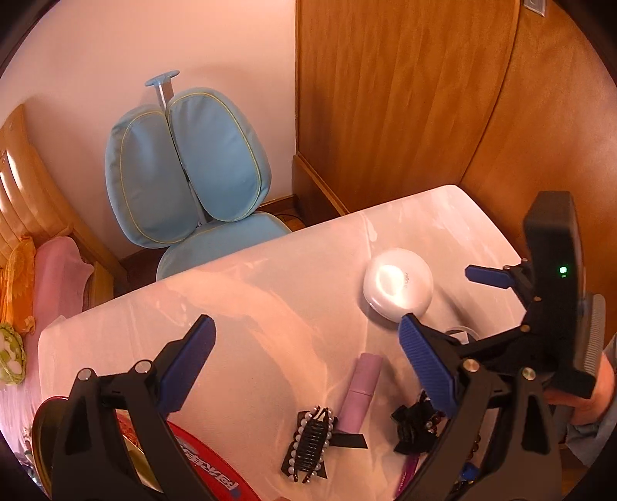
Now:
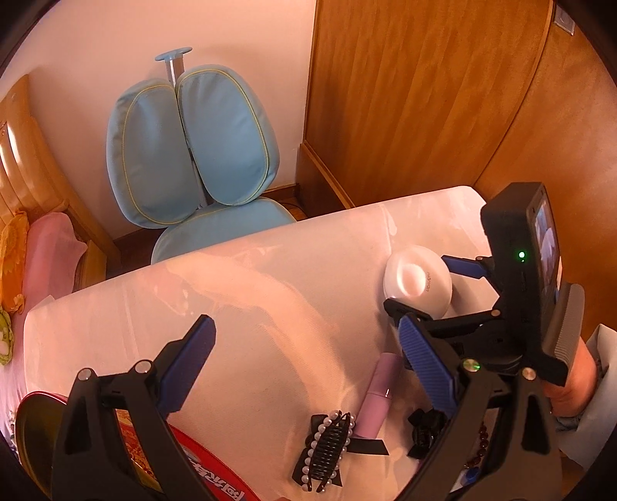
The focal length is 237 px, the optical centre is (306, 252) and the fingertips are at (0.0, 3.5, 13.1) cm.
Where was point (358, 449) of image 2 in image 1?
[339, 443]
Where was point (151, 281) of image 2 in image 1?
[153, 297]
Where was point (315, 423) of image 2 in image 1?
[300, 418]
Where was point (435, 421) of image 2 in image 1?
[418, 417]
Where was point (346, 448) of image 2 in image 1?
[328, 441]
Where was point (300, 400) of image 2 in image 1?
[287, 398]
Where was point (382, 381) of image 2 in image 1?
[363, 379]
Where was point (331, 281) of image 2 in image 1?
[313, 288]
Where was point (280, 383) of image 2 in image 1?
[269, 383]
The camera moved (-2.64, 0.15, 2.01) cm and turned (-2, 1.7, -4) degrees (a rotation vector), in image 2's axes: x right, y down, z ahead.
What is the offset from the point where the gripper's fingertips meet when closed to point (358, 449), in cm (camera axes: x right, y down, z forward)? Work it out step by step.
In image 1: (339, 443)
Lens distortion: too large to triangulate
Estimated depth ≈ 12.6 cm
Right of the camera ≈ 3.8 cm
Down from the camera ≈ 14.6 cm
Offset = (right, down, depth) - fingertips = (3.8, 14.6, 12.6) - (0.0, 3.5, 13.1) = (3.8, 11.1, -0.5) cm
Between the fingers? no
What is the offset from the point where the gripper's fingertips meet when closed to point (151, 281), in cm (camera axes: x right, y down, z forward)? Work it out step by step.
In image 1: (153, 297)
Lens distortion: too large to triangulate
Estimated depth ≈ 20.7 cm
Right of the camera ≈ -16.1 cm
Down from the camera ≈ 3.0 cm
Offset = (right, down, depth) - fingertips = (-16.1, 3.0, 20.7) - (0.0, 3.5, 13.1) = (-16.1, -0.5, 7.6) cm
Between the fingers? no
